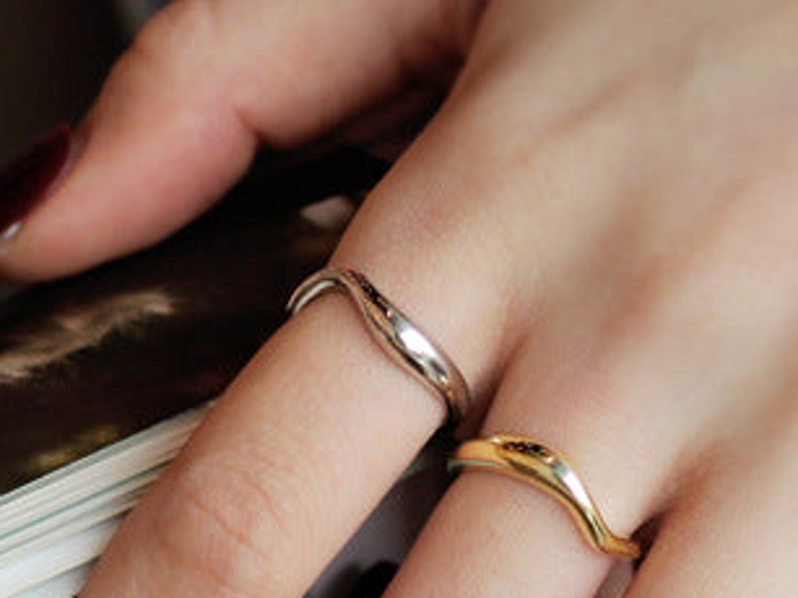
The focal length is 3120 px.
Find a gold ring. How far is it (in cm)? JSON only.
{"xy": [549, 482], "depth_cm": 28.3}
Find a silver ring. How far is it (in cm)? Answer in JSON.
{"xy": [391, 336], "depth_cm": 28.8}
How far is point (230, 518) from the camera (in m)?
0.280
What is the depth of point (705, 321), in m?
0.287
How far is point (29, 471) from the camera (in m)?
0.281
